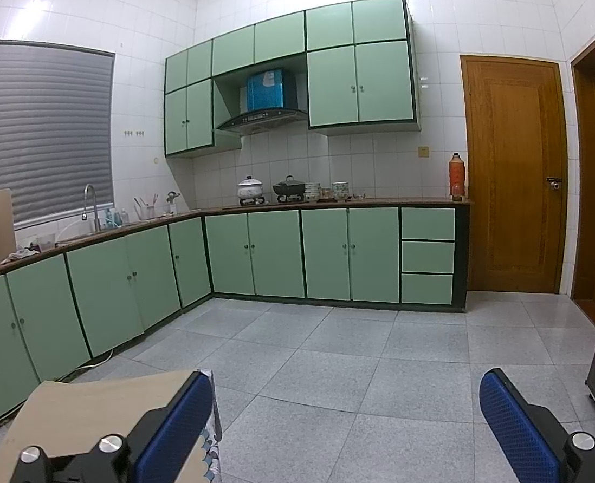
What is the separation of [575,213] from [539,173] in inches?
18.12

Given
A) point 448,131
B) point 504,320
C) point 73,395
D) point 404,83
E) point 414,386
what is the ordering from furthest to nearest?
point 448,131 → point 404,83 → point 504,320 → point 414,386 → point 73,395

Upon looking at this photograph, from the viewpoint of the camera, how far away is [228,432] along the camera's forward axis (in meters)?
1.204

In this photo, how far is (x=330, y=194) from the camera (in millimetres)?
2579

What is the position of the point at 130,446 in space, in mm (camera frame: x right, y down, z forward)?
(-49, 54, 71)

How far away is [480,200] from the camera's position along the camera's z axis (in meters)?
2.435

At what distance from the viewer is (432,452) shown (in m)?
0.953

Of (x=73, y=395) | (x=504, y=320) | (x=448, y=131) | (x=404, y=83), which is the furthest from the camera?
(x=448, y=131)

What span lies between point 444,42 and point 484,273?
2.075 m

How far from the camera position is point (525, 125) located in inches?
85.30

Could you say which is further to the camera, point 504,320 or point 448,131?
point 448,131

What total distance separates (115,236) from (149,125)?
141.2cm

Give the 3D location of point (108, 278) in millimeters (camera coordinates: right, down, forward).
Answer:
(-1266, 208, 1951)

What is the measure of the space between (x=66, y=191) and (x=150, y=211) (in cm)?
93.9

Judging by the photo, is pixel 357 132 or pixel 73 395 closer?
pixel 73 395

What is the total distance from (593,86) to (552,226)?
134.3cm

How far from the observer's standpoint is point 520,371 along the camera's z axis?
4.332 feet

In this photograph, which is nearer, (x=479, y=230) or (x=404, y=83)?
(x=404, y=83)

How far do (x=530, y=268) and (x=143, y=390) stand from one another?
9.464ft

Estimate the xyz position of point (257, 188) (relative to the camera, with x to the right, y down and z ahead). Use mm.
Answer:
(-360, -470, 2900)

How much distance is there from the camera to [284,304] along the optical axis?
8.838 ft

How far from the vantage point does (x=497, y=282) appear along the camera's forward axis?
2.470m

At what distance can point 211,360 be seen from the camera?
184.2 cm
